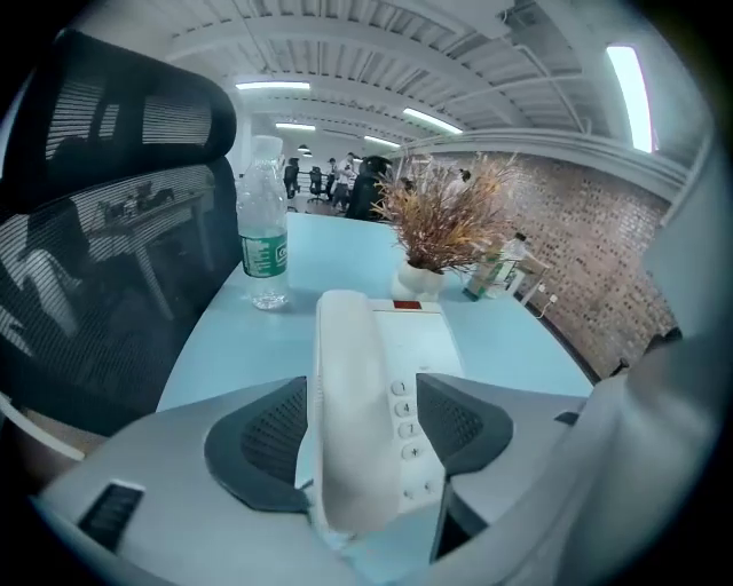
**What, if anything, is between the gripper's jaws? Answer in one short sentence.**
A white telephone with its handset is between the gripper's jaws.

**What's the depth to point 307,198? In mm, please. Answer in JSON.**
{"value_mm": 3901}

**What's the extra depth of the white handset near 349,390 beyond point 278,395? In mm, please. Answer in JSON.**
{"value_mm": 59}

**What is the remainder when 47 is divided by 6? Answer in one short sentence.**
The remainder is 5.

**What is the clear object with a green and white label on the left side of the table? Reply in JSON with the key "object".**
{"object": "plastic bottle"}

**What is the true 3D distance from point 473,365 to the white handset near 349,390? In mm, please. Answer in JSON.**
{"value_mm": 219}

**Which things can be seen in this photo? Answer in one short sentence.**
There is a white telephone, a plastic bottle, a vase of dried plants, a blue table, a black mesh chair, ceiling lights and a brick wall.

